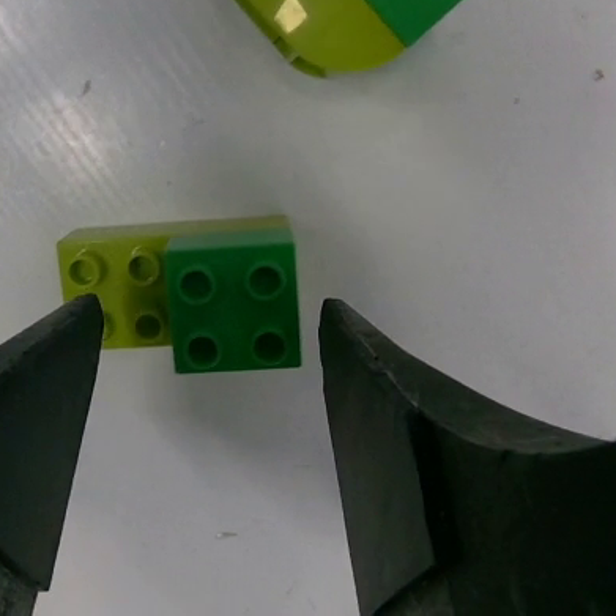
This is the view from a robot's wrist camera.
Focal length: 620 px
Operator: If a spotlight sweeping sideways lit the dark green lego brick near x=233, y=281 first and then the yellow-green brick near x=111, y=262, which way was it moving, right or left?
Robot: Left
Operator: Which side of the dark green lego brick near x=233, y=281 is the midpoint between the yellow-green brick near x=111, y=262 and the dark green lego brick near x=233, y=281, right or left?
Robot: Left
